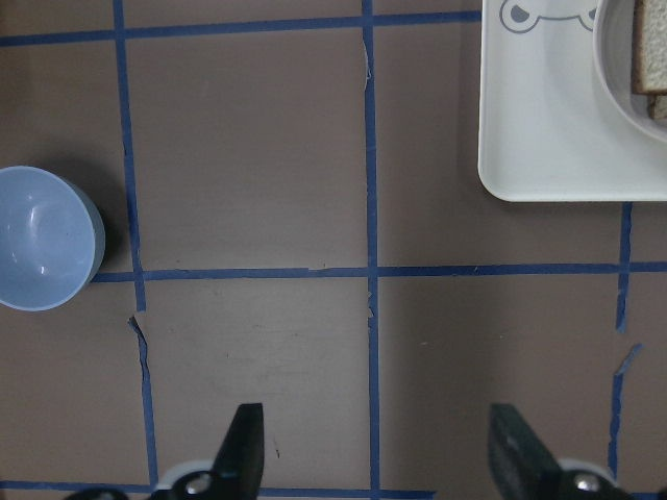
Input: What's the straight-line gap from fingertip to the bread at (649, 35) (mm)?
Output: about 441 mm
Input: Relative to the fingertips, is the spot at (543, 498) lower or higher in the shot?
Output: lower
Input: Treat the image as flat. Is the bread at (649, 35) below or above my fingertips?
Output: above
